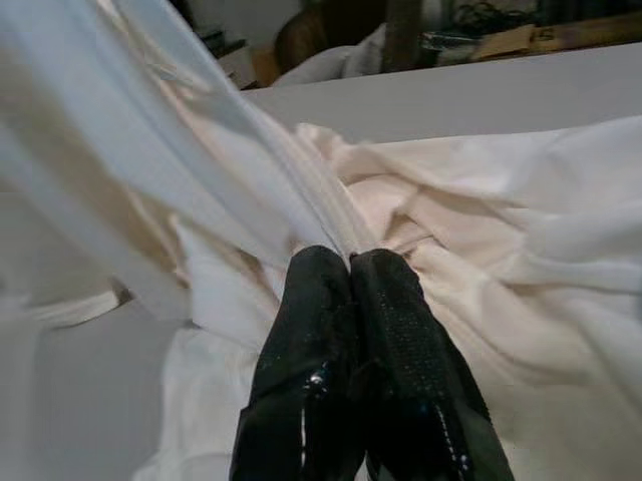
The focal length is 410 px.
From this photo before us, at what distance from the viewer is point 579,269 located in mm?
117

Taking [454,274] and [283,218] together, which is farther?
[454,274]

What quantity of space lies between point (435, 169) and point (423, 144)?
2.7cm

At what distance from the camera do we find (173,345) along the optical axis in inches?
9.51

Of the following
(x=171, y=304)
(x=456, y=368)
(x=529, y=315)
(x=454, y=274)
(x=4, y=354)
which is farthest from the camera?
(x=4, y=354)

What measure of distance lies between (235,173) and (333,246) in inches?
1.50

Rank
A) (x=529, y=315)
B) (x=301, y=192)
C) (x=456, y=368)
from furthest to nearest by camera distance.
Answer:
1. (x=529, y=315)
2. (x=301, y=192)
3. (x=456, y=368)

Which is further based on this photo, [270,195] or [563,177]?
[563,177]

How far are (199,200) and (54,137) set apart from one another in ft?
0.22

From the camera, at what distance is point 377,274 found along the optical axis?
3.18 inches

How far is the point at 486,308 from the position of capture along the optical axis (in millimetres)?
152

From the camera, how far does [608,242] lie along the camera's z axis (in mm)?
112

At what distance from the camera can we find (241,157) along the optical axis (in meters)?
0.12

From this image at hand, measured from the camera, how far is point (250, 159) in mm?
118

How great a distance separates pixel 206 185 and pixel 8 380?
9.48 inches

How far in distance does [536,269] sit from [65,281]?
292 mm

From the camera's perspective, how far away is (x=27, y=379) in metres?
0.26

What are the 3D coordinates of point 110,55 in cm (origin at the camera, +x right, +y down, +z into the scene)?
(-6.1, -5.3, 11.6)

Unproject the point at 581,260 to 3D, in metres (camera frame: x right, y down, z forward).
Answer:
(0.078, 0.006, 0.118)

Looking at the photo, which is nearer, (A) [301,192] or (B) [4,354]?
(A) [301,192]

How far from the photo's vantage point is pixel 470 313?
0.15m

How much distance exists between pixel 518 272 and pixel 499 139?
75mm

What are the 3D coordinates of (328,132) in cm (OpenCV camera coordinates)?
(0.6, -7.4, 27.9)
